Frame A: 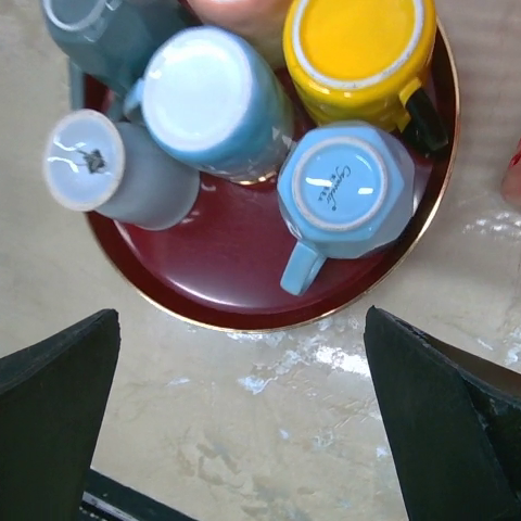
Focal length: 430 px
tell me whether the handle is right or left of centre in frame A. Right.
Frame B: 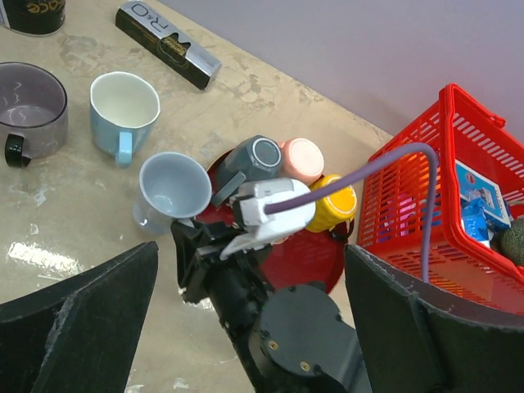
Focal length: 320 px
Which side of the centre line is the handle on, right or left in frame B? Left.
